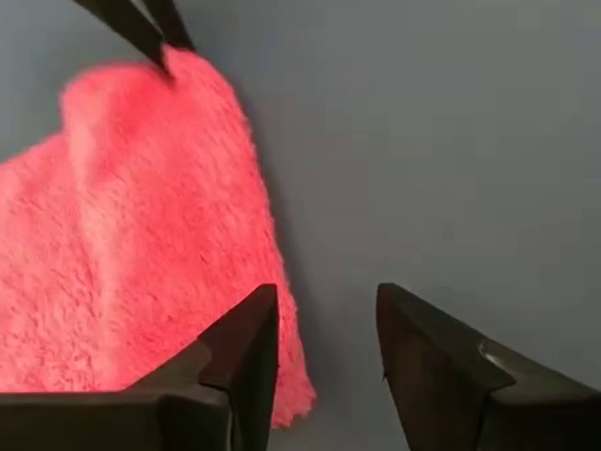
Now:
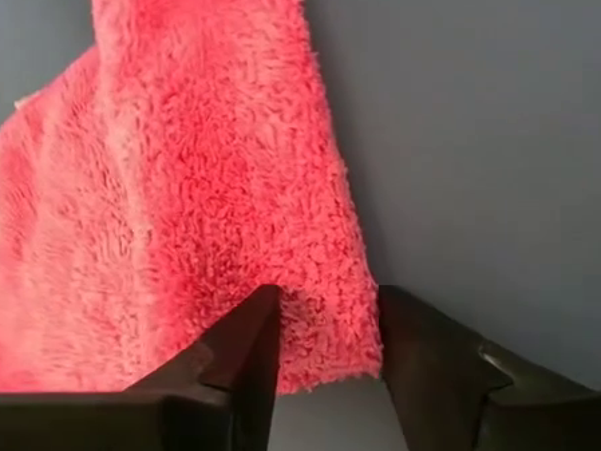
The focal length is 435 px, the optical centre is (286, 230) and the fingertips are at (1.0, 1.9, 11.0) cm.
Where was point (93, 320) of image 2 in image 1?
[26, 385]
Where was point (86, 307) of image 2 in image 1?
[20, 372]
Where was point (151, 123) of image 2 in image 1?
[127, 204]
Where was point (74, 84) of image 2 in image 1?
[34, 168]
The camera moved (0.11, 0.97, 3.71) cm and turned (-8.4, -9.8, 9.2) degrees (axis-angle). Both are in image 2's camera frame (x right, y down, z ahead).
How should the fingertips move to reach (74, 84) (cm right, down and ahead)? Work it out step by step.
In image 1: (34, 168)
Lens distortion: small
With the camera's turn undone = (34, 168) rotated by (8.4, 9.8, -9.2) degrees = (109, 143)
Disparity in y = 143 - 84 = 59 px
Pixels from centre = 143 - 230 = -87 px
Depth = (focal length * move down - pixels from centre * move ahead) / disparity = (435 * 0.97 - (-87) * 3.71) / 59 = (421.95 - (-322.77)) / 59 = 744.72 / 59 = 12.6 cm
Right of the camera = (x - centre x) * depth / focal length = (74 - 286) * 12.6 / 435 = -6.1 cm
Down from the camera = (y - centre y) * depth / focal length = (84 - 230) * 12.6 / 435 = -4.2 cm
Offset = (right, down, depth) - fingertips = (-6.1, -4.2, 12.6) - (1.0, 1.9, 11.0) = (-7.1, -6.1, 1.6) cm
Would closing now pinch that exact spot? no
